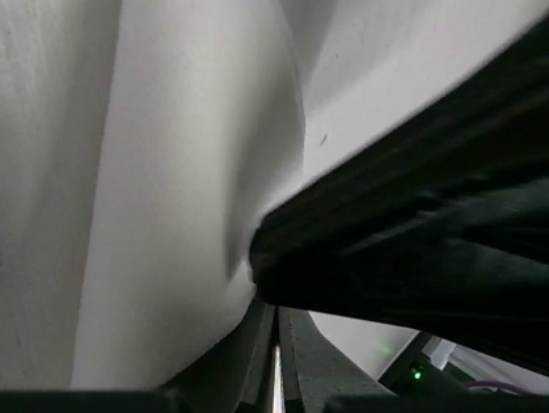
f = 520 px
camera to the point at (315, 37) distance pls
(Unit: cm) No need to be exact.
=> 11
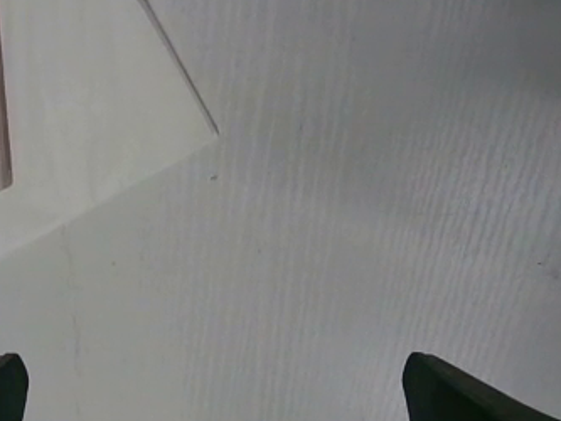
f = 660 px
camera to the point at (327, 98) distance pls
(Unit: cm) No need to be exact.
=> 24
